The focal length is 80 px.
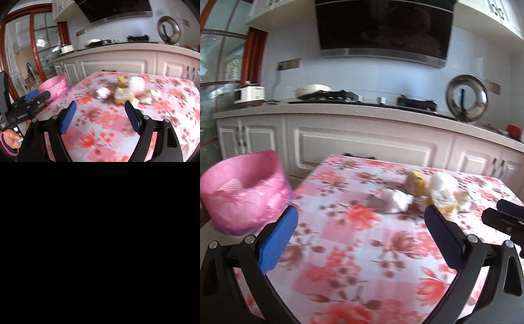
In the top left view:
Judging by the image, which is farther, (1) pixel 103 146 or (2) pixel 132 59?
(2) pixel 132 59

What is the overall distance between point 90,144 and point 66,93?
343 mm

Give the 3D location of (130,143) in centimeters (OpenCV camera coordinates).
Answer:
(7.5, 15.6, 13.8)

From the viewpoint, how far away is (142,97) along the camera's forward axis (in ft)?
0.80

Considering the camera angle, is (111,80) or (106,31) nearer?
(111,80)

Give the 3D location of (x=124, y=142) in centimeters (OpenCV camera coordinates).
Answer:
(6.2, 15.5, 14.7)

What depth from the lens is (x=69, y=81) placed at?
3.719 feet

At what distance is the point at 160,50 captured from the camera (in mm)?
315

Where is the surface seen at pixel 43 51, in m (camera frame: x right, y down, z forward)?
(-1.139, -0.622, 1.126)

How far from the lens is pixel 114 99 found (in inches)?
9.80

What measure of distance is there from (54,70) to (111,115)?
63.39 inches

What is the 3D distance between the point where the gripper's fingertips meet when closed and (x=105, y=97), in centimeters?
18.3

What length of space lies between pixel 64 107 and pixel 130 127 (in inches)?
11.47

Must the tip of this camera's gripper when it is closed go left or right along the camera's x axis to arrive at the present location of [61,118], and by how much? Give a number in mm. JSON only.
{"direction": "left", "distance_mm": 45}

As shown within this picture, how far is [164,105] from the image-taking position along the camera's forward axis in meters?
0.20

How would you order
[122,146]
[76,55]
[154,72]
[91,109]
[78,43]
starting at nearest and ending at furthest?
[122,146] < [91,109] < [154,72] < [76,55] < [78,43]

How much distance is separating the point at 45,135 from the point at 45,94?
199mm

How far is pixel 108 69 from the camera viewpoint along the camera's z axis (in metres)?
0.63

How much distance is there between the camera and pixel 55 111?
0.30 meters

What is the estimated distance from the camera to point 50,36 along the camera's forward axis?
3.806 ft

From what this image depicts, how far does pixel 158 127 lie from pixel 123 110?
7.79 inches

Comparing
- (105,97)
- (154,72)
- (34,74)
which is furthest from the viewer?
(34,74)

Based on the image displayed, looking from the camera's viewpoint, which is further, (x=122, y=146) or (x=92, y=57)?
(x=92, y=57)

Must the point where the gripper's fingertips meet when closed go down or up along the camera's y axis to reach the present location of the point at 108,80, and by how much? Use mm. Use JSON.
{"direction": "up", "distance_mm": 48}

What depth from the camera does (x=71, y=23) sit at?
3.967 ft

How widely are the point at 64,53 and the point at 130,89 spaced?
4.399 ft

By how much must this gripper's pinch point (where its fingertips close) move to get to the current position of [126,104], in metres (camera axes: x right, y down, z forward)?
(0.038, -0.003, -0.023)
